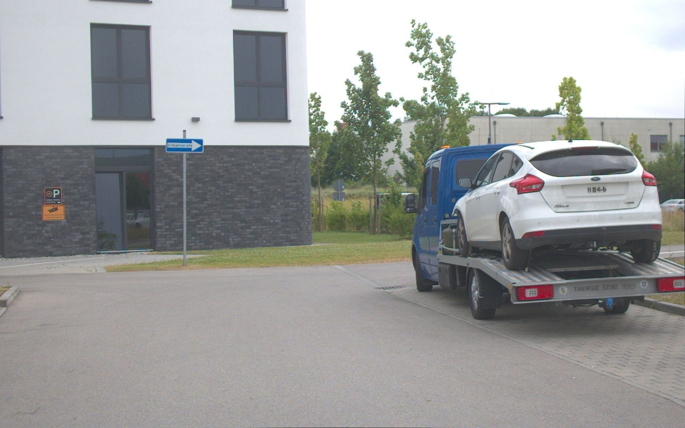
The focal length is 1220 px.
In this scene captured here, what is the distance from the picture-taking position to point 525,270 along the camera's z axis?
45.5ft

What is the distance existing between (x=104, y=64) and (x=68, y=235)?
4654mm

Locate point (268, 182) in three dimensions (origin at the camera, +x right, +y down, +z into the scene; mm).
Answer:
(-2044, -784, 34790)

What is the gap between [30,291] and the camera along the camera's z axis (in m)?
19.7

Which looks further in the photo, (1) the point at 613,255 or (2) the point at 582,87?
(2) the point at 582,87

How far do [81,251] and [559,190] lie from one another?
830 inches

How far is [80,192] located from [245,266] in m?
7.77

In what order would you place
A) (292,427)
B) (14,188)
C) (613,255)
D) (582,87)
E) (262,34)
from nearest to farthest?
(292,427), (613,255), (14,188), (262,34), (582,87)

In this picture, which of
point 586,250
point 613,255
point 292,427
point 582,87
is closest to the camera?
point 292,427

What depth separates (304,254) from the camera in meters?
29.7

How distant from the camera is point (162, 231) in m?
33.6

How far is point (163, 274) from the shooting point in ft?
81.2

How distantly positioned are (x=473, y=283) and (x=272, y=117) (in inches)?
745

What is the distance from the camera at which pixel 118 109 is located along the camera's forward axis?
33.3 meters

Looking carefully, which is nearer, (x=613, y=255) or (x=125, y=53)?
(x=613, y=255)

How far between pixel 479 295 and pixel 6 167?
19051 millimetres

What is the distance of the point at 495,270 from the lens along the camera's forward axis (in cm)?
1434

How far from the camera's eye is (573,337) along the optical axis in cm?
1334

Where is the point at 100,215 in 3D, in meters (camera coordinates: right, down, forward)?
(-6.37, 0.16, 32.51)

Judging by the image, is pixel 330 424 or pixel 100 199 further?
pixel 100 199

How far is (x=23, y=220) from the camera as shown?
1244 inches

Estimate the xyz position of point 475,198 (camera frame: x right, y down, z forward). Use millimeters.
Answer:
(1961, -169, 17738)

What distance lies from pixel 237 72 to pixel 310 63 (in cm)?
231
